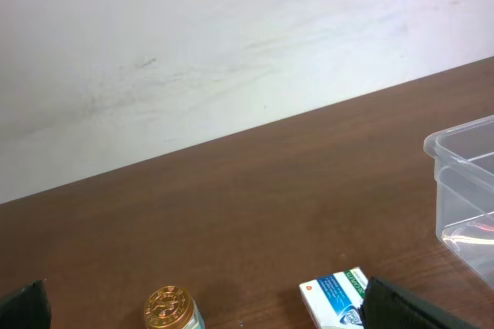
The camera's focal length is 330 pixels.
What is the lateral distance, with direction, from the gripper tips to the white medicine box seen at (339, 306) in centimetres? Round it. Return JSON. Use signs: + is left. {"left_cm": -10}
I want to know how far the white medicine box seen at (339, 306) is from the camera. (in centimetres) Round it. Return JSON. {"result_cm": 24}
Is the small gold-lidded jar seen at (173, 322) within a radius of 22 centimeters around the gripper fingertips? Return JSON. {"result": true}
In the image, to point at the white medicine box seen at (339, 306), up or down for the end effector? Return JSON. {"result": "down"}
